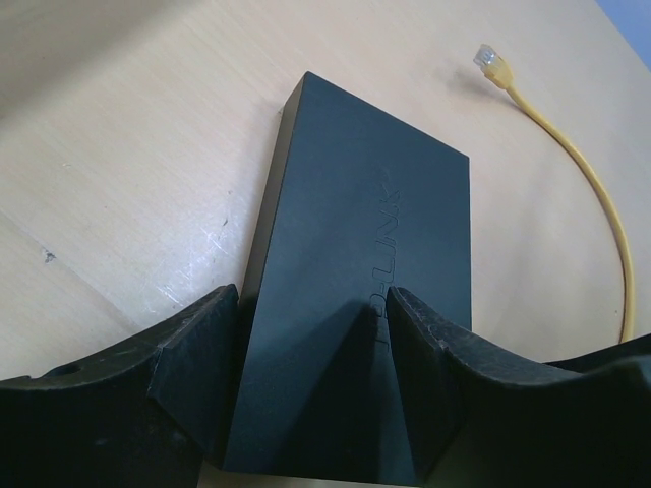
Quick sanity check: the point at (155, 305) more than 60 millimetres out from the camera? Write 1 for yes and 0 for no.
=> 1
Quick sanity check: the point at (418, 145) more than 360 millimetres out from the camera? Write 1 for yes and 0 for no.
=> 0
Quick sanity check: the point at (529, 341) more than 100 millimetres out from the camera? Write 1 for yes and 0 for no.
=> 1
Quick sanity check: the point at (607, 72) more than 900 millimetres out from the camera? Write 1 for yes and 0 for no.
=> 0
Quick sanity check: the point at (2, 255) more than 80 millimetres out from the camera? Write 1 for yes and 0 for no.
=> 1
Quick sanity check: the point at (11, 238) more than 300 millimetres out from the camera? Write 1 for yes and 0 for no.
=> 0
